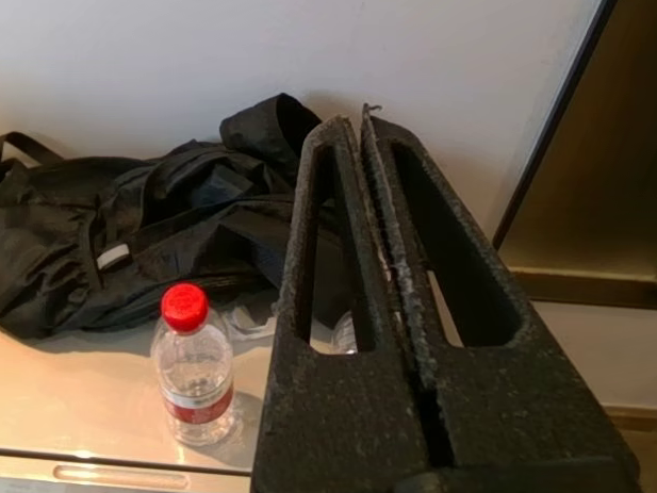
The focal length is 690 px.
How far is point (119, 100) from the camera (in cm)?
79.1
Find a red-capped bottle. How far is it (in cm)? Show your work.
Pixel: (191, 346)
Endpoints: (157, 373), (232, 354)
Size in the image = √((232 − 157)² + (373 − 354)²) = 77 px
Physical size ≈ 6.0 cm
Depth = focal length × physical size ÷ size in the image = 690 × 6.0 ÷ 77 = 53.8 cm
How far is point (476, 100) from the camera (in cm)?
73.9
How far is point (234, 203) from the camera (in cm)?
64.9
